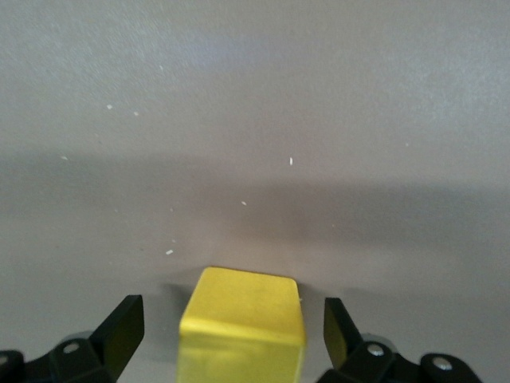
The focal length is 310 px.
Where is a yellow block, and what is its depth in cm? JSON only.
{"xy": [241, 329], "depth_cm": 11.8}
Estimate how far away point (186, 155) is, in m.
0.15
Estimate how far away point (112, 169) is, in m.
0.15
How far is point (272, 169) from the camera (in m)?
0.15
